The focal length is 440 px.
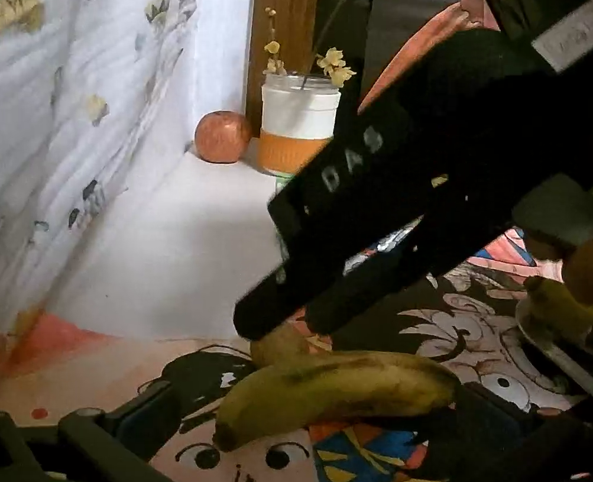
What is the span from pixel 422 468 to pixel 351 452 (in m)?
0.03

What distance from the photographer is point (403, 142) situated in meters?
0.11

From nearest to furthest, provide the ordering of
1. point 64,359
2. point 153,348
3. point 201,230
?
point 64,359 < point 153,348 < point 201,230

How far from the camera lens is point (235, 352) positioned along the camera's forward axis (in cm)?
21.7

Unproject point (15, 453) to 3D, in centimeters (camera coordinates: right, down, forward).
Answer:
(-5.7, 4.0, 6.7)

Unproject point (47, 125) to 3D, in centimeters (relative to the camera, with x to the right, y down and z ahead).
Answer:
(-10.6, -5.1, 16.0)

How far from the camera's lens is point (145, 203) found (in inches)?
14.50

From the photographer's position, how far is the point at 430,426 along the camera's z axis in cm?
17.9

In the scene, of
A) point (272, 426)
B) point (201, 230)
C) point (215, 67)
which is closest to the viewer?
point (272, 426)

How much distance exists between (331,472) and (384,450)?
0.085ft

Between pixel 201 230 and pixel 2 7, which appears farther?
pixel 201 230

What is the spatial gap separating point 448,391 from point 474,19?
727 millimetres

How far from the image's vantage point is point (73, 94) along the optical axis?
198 millimetres

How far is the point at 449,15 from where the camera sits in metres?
0.67

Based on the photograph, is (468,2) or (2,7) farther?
(468,2)

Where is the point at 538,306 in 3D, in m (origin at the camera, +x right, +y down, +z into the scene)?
(0.143, 0.036, 0.229)

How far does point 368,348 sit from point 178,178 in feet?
0.95

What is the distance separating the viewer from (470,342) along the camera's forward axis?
0.24 metres

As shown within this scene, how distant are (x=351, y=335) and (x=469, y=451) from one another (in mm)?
94

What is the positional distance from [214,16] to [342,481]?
0.52 m

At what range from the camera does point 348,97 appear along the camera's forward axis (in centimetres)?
74.9

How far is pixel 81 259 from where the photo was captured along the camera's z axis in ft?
0.87

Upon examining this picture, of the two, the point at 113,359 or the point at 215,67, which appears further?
the point at 215,67
